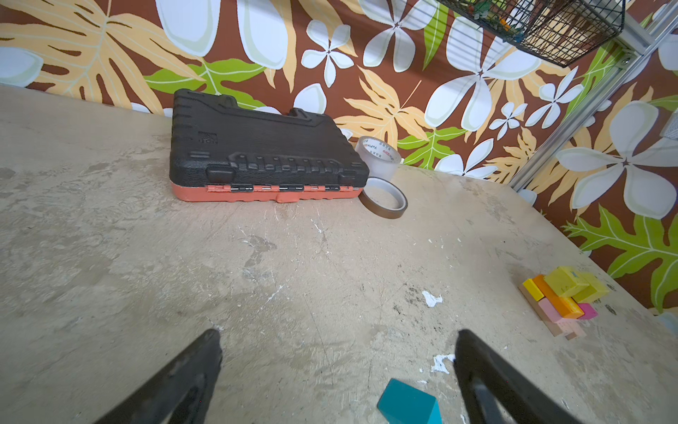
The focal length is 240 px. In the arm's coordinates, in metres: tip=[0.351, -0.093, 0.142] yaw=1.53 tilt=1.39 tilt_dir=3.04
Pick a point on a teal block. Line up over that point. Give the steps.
Teal block: at (406, 405)
Going straight down, the gripper lands: below the image
Offset right in the image: about 0.100 m
Offset up in the image: about 0.019 m
Image right, in the arm's axes = (cos(yaw), sin(yaw)) = (cos(1.53), sin(1.53)) = (0.041, 0.999)
Image up, in the arm's axes = (-sin(yaw), cos(yaw)) = (-0.999, 0.041)
Move = offset right * image right + offset up * image up = 0.100 * (0.041, 0.999) + 0.019 * (-0.999, 0.041) = (-0.015, 0.101) m
Goal = tip + move = (0.351, -0.093) + (-0.015, 0.101) = (0.336, 0.008) m
Distance to move = sqrt((-0.015)^2 + 0.101^2) = 0.102 m
Lined up before moving (within 0.02 m)? 0.102 >= 0.02, so no
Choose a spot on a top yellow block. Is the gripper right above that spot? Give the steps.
Top yellow block: at (566, 281)
Going straight down, the gripper lands: below the image
Offset right in the image: about 0.354 m
Offset up in the image: about 0.152 m
Image right, in the arm's axes = (cos(yaw), sin(yaw)) = (cos(1.53), sin(1.53)) = (0.041, 0.999)
Image up, in the arm's axes = (-sin(yaw), cos(yaw)) = (-0.999, 0.041)
Move = offset right * image right + offset up * image up = 0.354 * (0.041, 0.999) + 0.152 * (-0.999, 0.041) = (-0.137, 0.360) m
Goal = tip + move = (0.351, -0.093) + (-0.137, 0.360) = (0.214, 0.267) m
Distance to move = sqrt((-0.137)^2 + 0.360^2) = 0.385 m
Lined up (within 0.02 m)? 0.385 >= 0.02, so no
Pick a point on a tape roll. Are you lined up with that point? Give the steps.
Tape roll: at (375, 181)
Going straight down, the gripper lands: below the image
Offset right in the image: about 0.118 m
Offset up in the image: about 0.340 m
Image right, in the arm's axes = (cos(yaw), sin(yaw)) = (cos(1.53), sin(1.53)) = (0.041, 0.999)
Image up, in the arm's axes = (-sin(yaw), cos(yaw)) = (-0.999, 0.041)
Move = offset right * image right + offset up * image up = 0.118 * (0.041, 0.999) + 0.340 * (-0.999, 0.041) = (-0.335, 0.132) m
Goal = tip + move = (0.351, -0.093) + (-0.335, 0.132) = (0.016, 0.039) m
Distance to move = sqrt((-0.335)^2 + 0.132^2) = 0.360 m
Lined up (within 0.02 m)? 0.360 >= 0.02, so no
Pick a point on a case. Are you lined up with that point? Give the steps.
Case: at (245, 155)
Going straight down, the gripper lands: below the image
Offset right in the image: about -0.091 m
Offset up in the image: about 0.223 m
Image right, in the arm's axes = (cos(yaw), sin(yaw)) = (cos(1.53), sin(1.53)) = (0.041, 0.999)
Image up, in the arm's axes = (-sin(yaw), cos(yaw)) = (-0.999, 0.041)
Move = offset right * image right + offset up * image up = -0.091 * (0.041, 0.999) + 0.223 * (-0.999, 0.041) = (-0.227, -0.082) m
Goal = tip + move = (0.351, -0.093) + (-0.227, -0.082) = (0.124, -0.175) m
Distance to move = sqrt((-0.227)^2 + (-0.082)^2) = 0.241 m
Lined up (within 0.02 m)? 0.241 >= 0.02, so no
